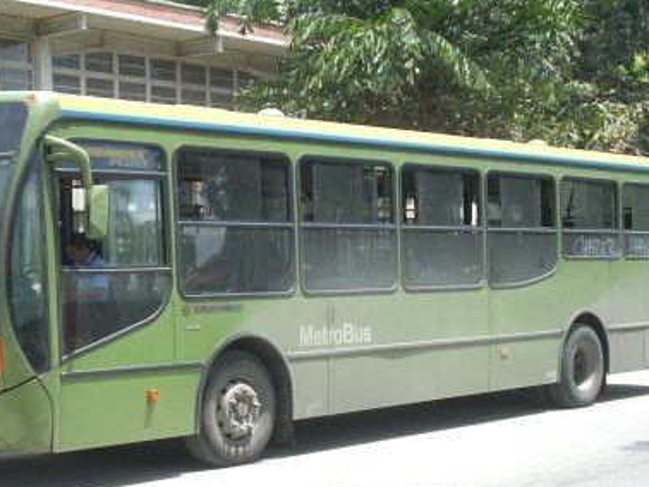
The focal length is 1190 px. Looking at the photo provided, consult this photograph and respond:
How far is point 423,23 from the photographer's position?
1848cm

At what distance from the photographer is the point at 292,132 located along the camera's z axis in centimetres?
1109

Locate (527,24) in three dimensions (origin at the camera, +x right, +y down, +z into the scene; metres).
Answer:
(3.19, -3.44, 19.24)

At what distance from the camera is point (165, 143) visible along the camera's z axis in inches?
391

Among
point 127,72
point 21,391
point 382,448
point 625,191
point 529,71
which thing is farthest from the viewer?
point 127,72

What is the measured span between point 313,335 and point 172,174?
221 cm

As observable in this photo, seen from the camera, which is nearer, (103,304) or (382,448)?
(103,304)

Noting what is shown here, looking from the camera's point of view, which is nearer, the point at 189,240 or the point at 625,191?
the point at 189,240

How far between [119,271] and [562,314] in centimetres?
674

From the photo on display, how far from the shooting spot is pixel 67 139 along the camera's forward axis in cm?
913

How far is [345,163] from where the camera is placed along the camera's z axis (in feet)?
38.2

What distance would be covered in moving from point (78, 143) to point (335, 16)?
9215 mm

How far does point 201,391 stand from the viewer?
394 inches

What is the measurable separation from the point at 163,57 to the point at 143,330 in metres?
15.0

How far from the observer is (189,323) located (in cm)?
996

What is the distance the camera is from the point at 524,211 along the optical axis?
1388 centimetres

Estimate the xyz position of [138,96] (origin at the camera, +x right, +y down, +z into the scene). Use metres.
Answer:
(-3.66, -2.88, 23.33)

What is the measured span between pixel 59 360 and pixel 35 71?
44.5 feet

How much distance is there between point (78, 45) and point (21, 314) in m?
14.4

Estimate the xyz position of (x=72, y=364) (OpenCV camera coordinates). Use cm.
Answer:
(-192, 92, 895)

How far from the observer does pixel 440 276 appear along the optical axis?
12.7m

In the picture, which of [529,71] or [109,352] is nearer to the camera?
[109,352]

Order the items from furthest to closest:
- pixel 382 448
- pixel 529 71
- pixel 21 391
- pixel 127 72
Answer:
pixel 127 72, pixel 529 71, pixel 382 448, pixel 21 391
